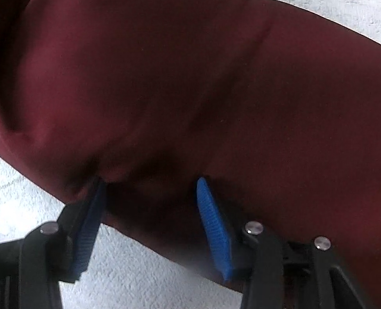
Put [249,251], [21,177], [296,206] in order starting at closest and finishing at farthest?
1. [249,251]
2. [296,206]
3. [21,177]

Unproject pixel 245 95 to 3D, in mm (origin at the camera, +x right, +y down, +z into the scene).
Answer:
(32, -33, 131)

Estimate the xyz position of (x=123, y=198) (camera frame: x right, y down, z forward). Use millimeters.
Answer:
(-38, 26, 133)

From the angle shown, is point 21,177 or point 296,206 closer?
point 296,206

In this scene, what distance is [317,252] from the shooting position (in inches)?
2.88

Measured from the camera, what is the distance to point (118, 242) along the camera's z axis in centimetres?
14.2

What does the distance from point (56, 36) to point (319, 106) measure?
19.5cm

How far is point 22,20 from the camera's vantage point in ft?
0.520

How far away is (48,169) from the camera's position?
137 millimetres

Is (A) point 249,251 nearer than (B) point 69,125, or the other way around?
(A) point 249,251

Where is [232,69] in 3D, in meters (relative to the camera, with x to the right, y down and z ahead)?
(0.026, -0.049, 0.132)

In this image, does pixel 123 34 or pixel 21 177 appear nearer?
pixel 123 34

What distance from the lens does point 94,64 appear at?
0.141 m

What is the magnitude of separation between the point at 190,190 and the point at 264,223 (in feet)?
0.150

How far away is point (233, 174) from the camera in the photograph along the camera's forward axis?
0.128m

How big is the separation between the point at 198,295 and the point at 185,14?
7.01 inches

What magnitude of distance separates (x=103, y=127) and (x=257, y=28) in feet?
0.380

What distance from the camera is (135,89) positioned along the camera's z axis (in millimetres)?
137

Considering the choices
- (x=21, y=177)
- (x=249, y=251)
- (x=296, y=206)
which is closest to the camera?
(x=249, y=251)

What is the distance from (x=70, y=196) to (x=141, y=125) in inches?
2.60

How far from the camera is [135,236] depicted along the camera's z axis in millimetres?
135

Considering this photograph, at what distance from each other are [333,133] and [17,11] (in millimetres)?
289

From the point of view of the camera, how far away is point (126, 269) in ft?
0.451
